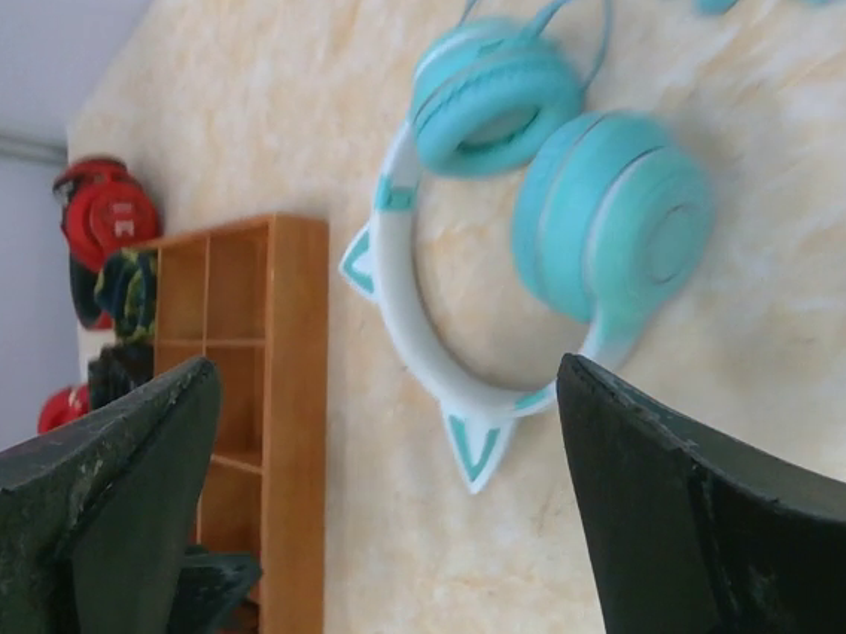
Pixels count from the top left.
In a mirror-image copy of this photo, is the headphones seen at (612, 206) to the right or left of the pointed cat ear seen at (355, 262)?
left
With x increasing toward the image's left edge, which of the headphones seen at (612, 206) or the pointed cat ear seen at (355, 262) has the larger x?
the pointed cat ear
